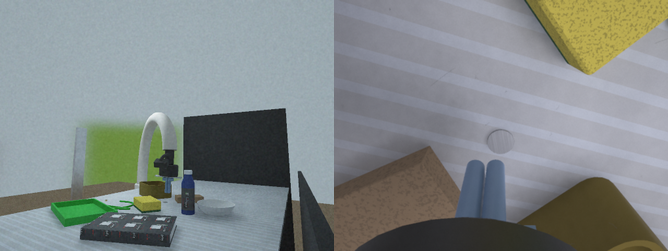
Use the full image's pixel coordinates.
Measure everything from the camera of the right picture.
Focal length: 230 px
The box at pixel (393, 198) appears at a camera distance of 17 cm.
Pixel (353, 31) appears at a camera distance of 14 cm.
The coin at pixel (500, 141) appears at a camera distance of 18 cm.
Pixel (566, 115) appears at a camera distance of 17 cm.
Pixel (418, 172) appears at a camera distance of 16 cm.
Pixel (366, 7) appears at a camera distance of 14 cm.
